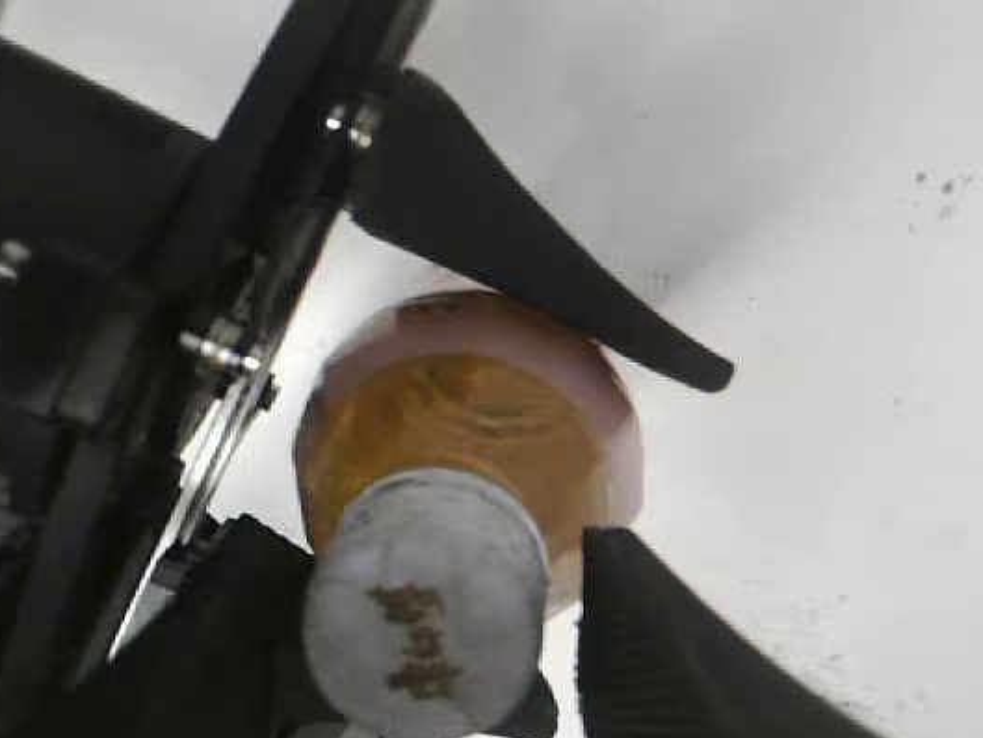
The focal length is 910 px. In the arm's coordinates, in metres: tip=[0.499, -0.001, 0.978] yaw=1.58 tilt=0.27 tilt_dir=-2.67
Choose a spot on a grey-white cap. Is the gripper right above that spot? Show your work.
Grey-white cap: at (430, 577)
Spot straight below the gripper: (428, 603)
Gap right in the picture: about 0.002 m
Gap up in the picture: about 0.009 m
Picture right, in the arm's axes = (cos(yaw), sin(yaw)) = (cos(1.58), sin(1.58)) = (-0.009, 1.000)
Picture up, in the arm's axes = (-sin(yaw), cos(yaw)) = (-1.000, -0.009)
Move = gap right * picture right + gap up * picture up = 0.002 * (-0.009, 1.000) + 0.009 * (-1.000, -0.009) = (-0.009, 0.002) m
Goal = tip + move = (0.499, -0.001) + (-0.009, 0.002) = (0.490, 0.001) m
Distance to move = sqrt((-0.009)^2 + 0.002^2) = 0.009 m
Lined up (within 0.02 m)? 0.009 < 0.02, so yes
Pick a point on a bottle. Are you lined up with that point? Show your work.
Bottle: at (467, 435)
Spot straight below the gripper: (428, 603)
Gap right in the picture: about 0.004 m
Gap up in the picture: about 0.018 m
Picture right, in the arm's axes = (cos(yaw), sin(yaw)) = (cos(1.58), sin(1.58)) = (-0.009, 1.000)
Picture up, in the arm's axes = (-sin(yaw), cos(yaw)) = (-1.000, -0.009)
Move = gap right * picture right + gap up * picture up = 0.004 * (-0.009, 1.000) + 0.018 * (-1.000, -0.009) = (-0.018, 0.004) m
Goal = tip + move = (0.499, -0.001) + (-0.018, 0.004) = (0.481, 0.003) m
Distance to move = sqrt((-0.018)^2 + 0.004^2) = 0.018 m
Lined up (within 0.02 m)? 0.018 < 0.02, so yes
